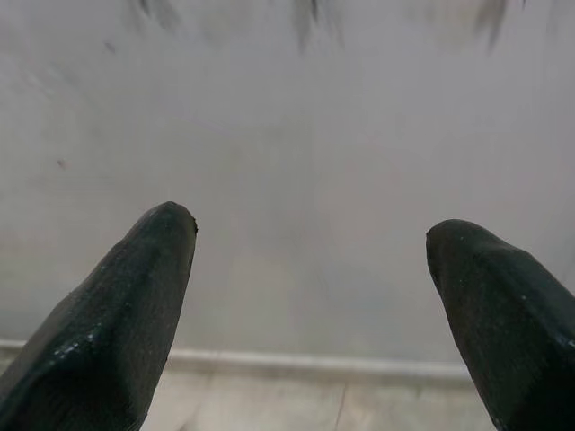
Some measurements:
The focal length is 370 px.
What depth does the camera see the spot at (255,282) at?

approximately 31in

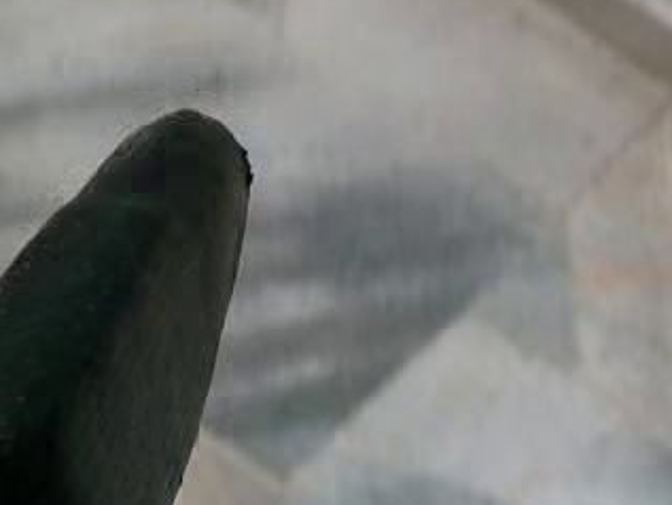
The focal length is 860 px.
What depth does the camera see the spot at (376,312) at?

approximately 30in

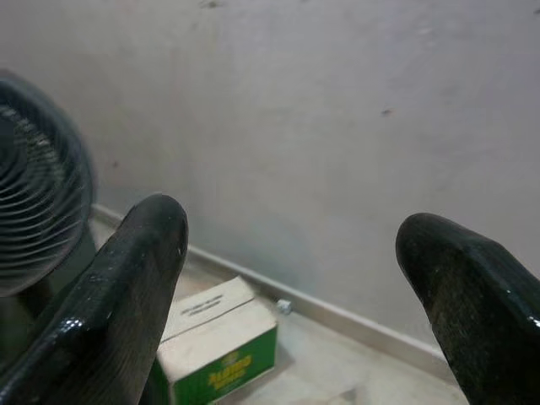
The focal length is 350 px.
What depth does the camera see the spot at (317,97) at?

approximately 30in

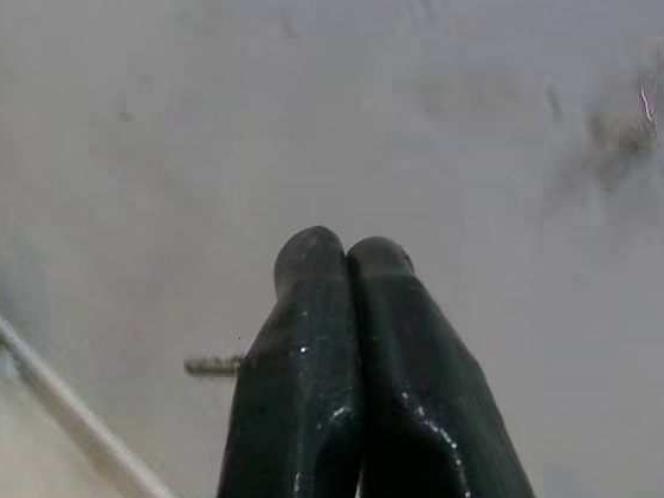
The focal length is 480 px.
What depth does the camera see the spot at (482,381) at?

approximately 3in

